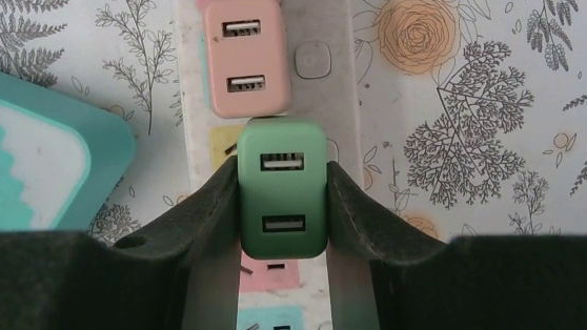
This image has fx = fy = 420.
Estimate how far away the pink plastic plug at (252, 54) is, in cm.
13.8
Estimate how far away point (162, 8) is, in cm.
20.8
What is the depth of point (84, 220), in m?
0.189
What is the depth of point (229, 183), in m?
0.115
